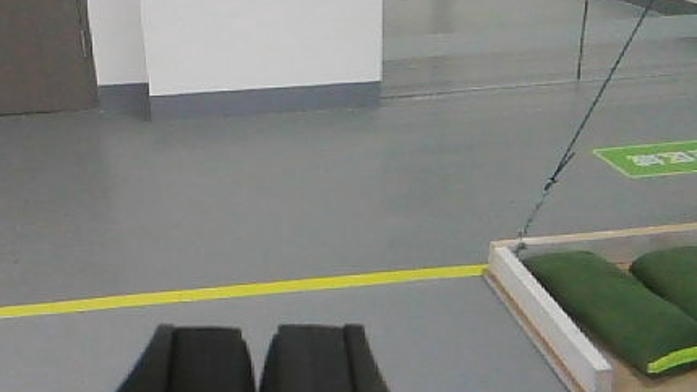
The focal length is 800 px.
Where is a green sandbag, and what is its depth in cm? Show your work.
Position in the image: (644, 326)
Endpoints: (536, 256), (694, 363)
Span in pixels = sqrt((694 - 536)^2 + (363 - 256)^2) = 191 px
True span ≈ 40.3 cm
Depth = focal length * true span / span in pixels = 800 * 40.3 / 191 = 168.8 cm
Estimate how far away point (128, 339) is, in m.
1.756
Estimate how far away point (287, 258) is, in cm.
207.4
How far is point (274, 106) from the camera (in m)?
3.221
